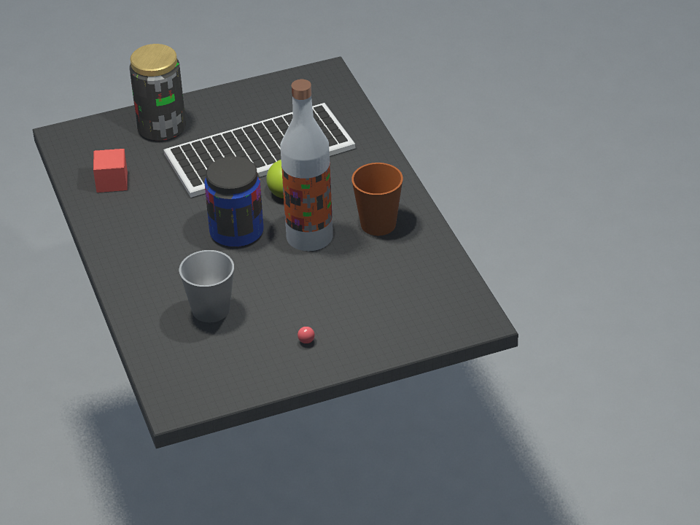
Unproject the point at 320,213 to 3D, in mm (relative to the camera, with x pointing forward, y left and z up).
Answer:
(2926, 47, 78)

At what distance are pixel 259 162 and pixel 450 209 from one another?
1.217 meters

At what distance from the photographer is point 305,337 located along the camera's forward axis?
2793 millimetres

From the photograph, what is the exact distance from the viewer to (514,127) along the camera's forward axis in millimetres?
4496

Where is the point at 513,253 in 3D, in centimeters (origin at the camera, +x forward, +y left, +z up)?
(415.1, -36.8, 2.0)

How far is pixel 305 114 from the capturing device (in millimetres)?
2818

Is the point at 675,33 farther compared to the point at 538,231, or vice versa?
the point at 675,33

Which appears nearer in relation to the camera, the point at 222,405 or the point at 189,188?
the point at 222,405

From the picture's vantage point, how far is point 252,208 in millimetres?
2938

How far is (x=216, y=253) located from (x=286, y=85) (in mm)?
562

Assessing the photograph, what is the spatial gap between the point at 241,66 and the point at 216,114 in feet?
4.889

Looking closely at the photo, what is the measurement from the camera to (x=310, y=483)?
3.652 m

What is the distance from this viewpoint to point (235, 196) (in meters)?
2.909

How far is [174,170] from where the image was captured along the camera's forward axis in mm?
3130

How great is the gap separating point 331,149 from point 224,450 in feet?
2.769

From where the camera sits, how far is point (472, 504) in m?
3.601

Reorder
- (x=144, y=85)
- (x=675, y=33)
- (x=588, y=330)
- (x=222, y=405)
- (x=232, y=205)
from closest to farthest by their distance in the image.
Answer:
(x=222, y=405)
(x=232, y=205)
(x=144, y=85)
(x=588, y=330)
(x=675, y=33)

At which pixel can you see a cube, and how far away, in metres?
(110, 170), 3.067 metres

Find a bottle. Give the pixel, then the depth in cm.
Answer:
(306,176), 286.8 cm
